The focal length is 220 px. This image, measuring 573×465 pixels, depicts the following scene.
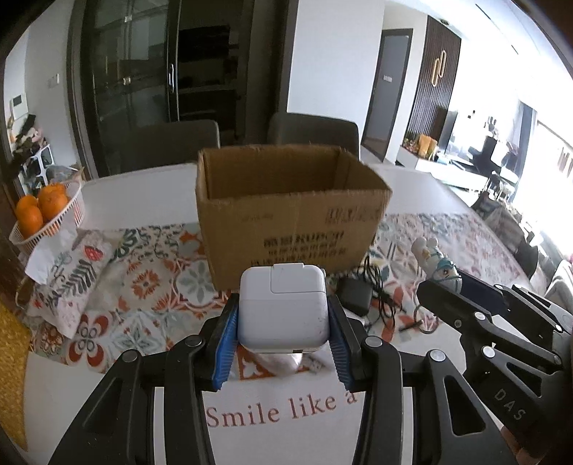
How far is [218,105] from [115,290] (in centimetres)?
315.1

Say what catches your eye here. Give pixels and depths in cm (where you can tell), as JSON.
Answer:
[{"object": "tangled cable", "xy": [358, 295]}, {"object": "open cardboard box", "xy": [289, 215], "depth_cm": 23.0}, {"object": "white square power adapter", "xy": [283, 307], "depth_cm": 9.9}, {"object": "floral pouch", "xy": [72, 277]}]

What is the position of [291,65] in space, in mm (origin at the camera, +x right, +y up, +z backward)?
(32, 1030, -1090)

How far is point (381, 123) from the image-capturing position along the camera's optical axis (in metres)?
3.19

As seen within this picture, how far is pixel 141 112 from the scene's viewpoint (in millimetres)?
1133

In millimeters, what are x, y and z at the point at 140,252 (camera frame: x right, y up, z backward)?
(-257, -32, -331)

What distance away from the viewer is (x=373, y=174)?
29.0 centimetres

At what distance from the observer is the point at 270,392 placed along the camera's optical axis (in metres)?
0.20

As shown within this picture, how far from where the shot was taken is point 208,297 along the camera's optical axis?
286 millimetres

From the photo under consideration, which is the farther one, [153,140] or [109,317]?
[153,140]

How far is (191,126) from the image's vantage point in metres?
0.60

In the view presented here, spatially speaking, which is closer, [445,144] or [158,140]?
[158,140]

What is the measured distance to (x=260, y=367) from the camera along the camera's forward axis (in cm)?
22.3

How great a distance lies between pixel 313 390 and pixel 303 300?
0.596ft

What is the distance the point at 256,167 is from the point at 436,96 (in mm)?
3026

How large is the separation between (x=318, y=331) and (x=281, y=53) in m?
1.52

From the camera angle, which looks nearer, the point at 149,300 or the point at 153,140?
the point at 149,300

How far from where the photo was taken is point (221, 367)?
6.9cm
